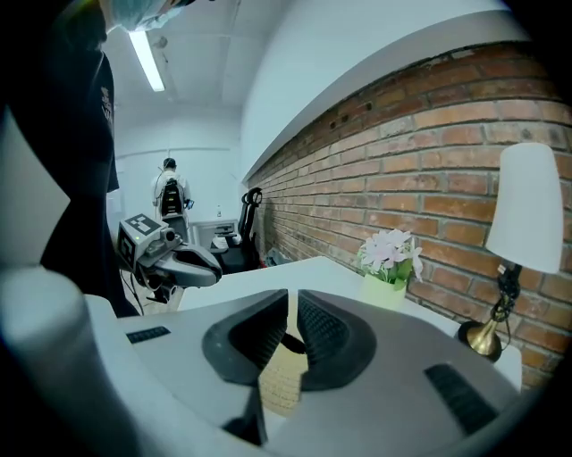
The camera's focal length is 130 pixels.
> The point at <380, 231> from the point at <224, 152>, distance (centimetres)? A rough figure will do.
292
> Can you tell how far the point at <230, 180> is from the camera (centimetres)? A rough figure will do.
246
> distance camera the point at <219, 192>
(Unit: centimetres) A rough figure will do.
238
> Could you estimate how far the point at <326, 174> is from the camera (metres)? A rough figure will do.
0.61
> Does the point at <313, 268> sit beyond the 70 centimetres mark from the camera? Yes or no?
No
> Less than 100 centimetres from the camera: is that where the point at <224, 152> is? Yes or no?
No
